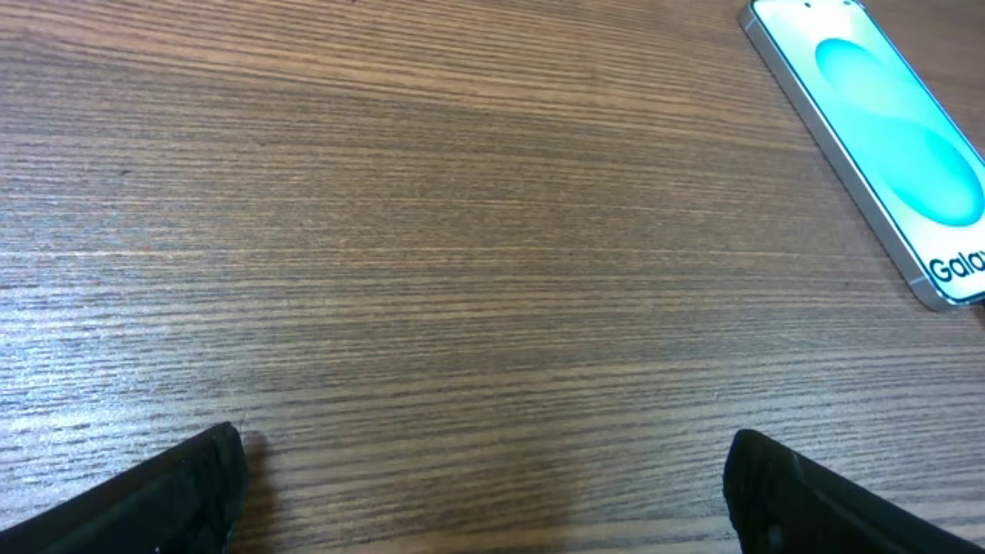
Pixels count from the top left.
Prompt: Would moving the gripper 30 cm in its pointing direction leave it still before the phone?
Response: No.

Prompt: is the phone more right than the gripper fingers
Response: Yes.

